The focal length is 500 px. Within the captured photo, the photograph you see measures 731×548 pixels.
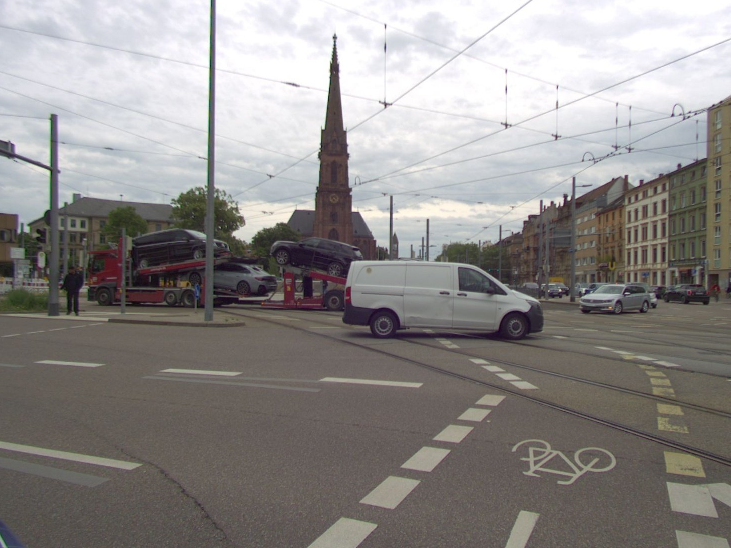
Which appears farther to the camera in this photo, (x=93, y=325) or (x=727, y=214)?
(x=727, y=214)

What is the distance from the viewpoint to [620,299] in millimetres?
23115

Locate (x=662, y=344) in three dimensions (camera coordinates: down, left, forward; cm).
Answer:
(158, -691, 1131)

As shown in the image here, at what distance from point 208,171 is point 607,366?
12.5m

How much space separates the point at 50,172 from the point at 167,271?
7995mm

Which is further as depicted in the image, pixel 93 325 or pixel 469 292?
pixel 93 325

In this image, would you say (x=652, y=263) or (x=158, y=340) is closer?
(x=158, y=340)

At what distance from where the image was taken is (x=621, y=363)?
8.29 m

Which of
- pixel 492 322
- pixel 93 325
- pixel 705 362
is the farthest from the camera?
pixel 93 325

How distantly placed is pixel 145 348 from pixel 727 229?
65.2 metres

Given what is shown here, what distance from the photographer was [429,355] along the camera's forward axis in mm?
9208

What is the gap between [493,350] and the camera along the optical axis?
32.8 ft

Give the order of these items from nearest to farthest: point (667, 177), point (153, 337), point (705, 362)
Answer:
point (705, 362) → point (153, 337) → point (667, 177)

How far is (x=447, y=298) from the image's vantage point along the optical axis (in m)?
11.9

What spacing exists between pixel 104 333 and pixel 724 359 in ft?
48.0

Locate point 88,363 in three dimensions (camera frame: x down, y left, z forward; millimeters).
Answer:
(1578, 4999, 9283)

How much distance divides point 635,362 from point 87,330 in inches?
551

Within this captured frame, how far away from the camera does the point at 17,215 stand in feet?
173

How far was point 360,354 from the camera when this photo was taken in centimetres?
958

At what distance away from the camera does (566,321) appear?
18.5 metres

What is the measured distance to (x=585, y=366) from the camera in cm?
810

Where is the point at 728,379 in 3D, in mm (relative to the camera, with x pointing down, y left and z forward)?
(1470, -5179, 6894)

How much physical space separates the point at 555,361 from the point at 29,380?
27.3 feet
